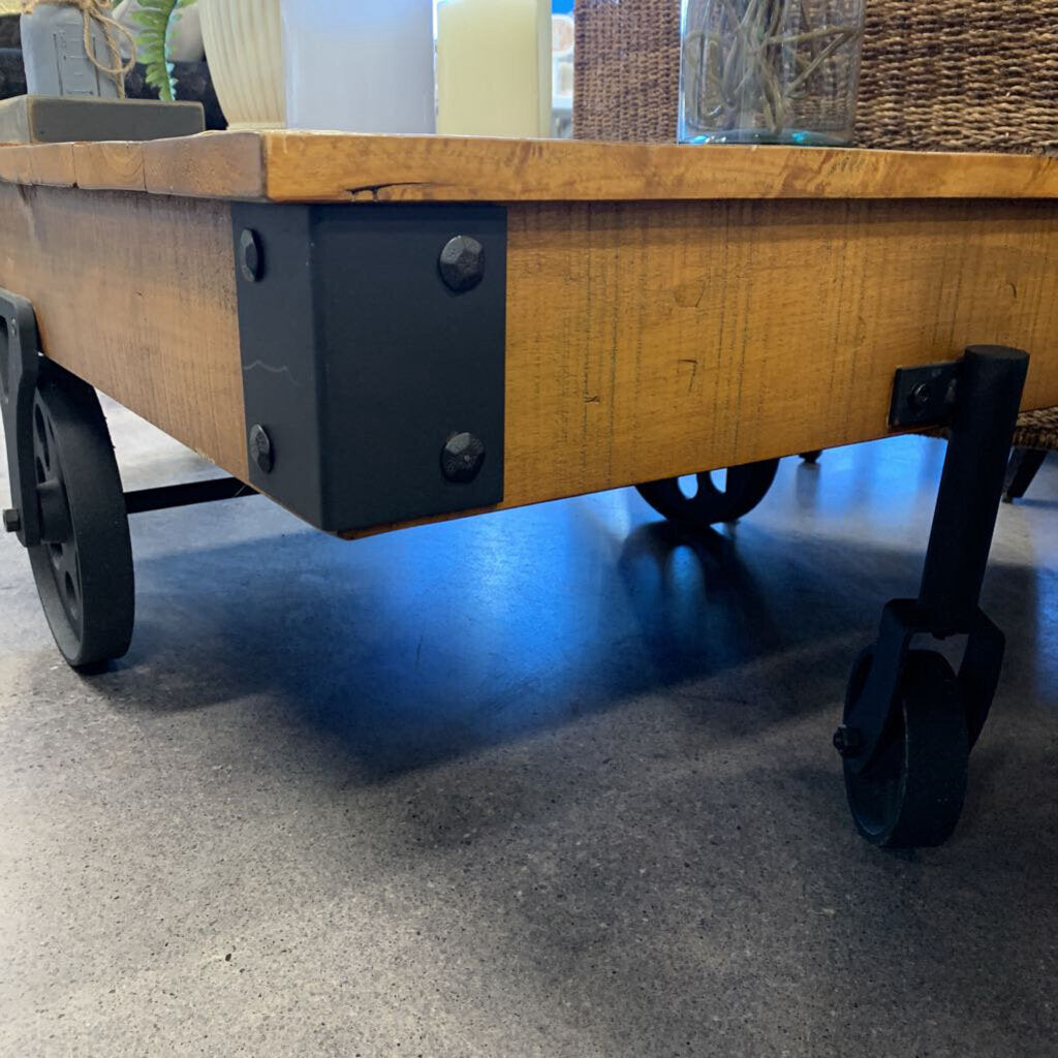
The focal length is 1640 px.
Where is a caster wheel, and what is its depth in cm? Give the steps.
Position in the image: (81, 527)
Edges: (63, 372), (95, 666)
Apparent size = √((95 − 63)² + (666 − 372)²) = 296 px
True size ≈ 24.8 cm
Depth = focal length × true size ÷ apparent size = 1640 × 24.8 ÷ 296 = 137.4 cm
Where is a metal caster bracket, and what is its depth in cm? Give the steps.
Position in the image: (935, 604)
Edges: (893, 841), (986, 346)
Apparent size = √((986 − 893)² + (841 − 346)²) = 504 px
True size ≈ 34.1 cm
Depth = focal length × true size ÷ apparent size = 1640 × 34.1 ÷ 504 = 111.0 cm
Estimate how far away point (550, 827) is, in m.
1.190
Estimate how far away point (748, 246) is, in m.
0.965
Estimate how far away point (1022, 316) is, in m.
1.129
